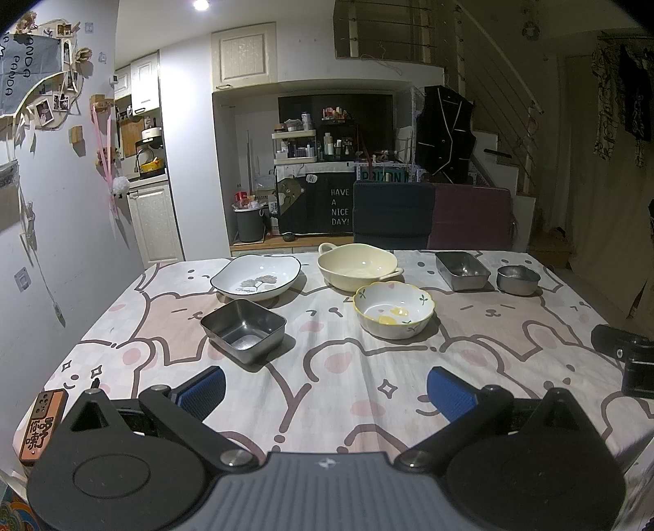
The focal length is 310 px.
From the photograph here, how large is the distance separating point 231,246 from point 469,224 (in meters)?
1.846

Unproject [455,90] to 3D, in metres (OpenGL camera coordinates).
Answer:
(0.954, 1.531, -1.711)

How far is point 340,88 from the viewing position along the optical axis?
197.3cm

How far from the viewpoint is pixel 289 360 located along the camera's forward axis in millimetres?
484

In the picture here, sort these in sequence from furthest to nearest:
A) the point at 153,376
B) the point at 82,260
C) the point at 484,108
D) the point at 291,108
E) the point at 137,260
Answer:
the point at 291,108 → the point at 484,108 → the point at 137,260 → the point at 82,260 → the point at 153,376

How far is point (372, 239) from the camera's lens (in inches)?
57.05

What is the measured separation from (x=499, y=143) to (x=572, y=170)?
121.9cm

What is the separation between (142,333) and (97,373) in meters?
0.136

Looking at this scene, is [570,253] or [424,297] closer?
[424,297]

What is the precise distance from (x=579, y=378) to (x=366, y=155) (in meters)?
2.069

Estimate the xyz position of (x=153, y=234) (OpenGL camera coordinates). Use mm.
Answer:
(-1544, 579, -2414)

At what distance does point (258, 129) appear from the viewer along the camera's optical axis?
227.6 cm

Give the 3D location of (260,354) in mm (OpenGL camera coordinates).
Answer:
(-103, -89, -481)

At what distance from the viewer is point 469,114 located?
174.3 cm

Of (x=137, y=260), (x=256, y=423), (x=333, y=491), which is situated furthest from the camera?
(x=137, y=260)

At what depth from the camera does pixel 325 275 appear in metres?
0.662

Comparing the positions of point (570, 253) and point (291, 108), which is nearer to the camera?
point (291, 108)

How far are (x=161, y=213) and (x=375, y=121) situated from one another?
1968 millimetres

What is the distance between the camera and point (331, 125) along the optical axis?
2.039 m

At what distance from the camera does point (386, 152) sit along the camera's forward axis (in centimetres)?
220.4

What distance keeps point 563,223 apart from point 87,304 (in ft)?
12.823

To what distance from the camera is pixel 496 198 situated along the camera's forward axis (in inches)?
76.76

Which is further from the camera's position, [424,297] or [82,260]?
[82,260]
